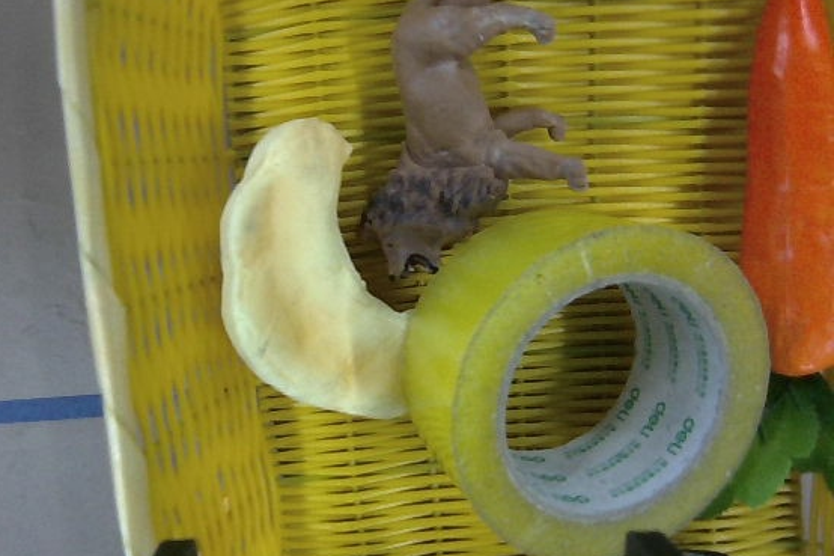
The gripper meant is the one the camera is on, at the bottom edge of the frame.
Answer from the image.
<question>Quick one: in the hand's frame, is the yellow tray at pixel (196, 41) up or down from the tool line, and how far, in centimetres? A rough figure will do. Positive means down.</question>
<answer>-14</answer>
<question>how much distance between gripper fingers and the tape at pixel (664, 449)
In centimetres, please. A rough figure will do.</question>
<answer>13</answer>
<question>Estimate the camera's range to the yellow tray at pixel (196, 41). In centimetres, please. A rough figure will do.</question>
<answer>25</answer>
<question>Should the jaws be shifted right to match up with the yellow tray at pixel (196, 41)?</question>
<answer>Nope.</answer>
